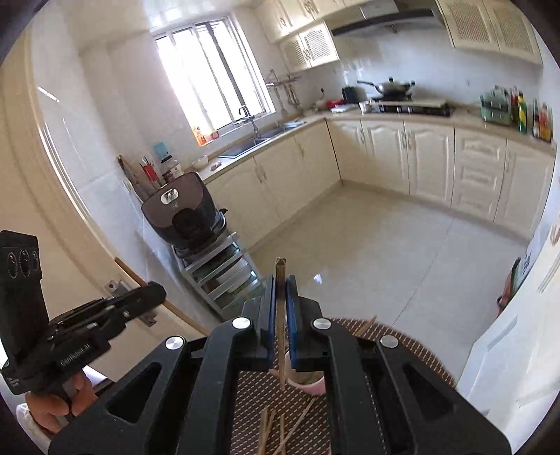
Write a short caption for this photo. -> Gripper holding a stick in a kitchen
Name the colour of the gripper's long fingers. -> The gripper's long fingers are black.
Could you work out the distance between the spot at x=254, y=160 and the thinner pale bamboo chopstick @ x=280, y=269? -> 159 centimetres
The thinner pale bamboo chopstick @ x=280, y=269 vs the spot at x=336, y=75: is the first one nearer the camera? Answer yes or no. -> Yes
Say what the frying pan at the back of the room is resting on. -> The stove on the counter
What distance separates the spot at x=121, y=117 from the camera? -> 128 centimetres
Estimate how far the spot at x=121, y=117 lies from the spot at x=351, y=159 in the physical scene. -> 217 centimetres
